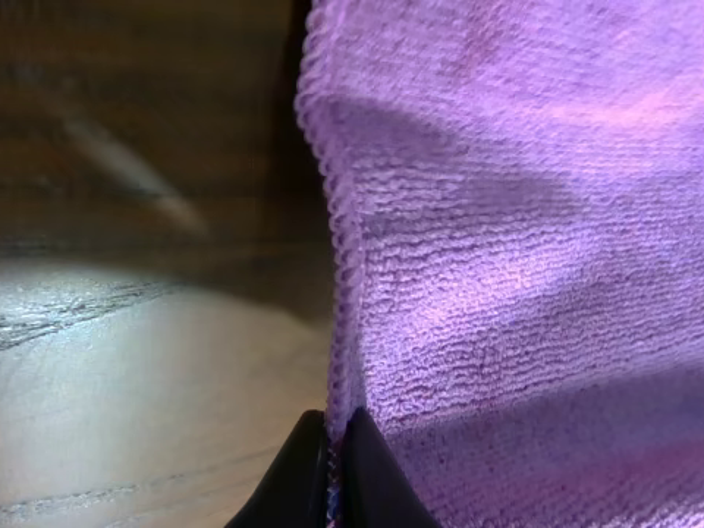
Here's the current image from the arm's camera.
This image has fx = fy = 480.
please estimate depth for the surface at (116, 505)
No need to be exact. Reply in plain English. It's about 12 cm away.
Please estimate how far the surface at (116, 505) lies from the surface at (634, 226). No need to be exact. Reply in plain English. Somewhere around 16 cm.
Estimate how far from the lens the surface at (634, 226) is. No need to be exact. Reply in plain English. About 14 cm from the camera.
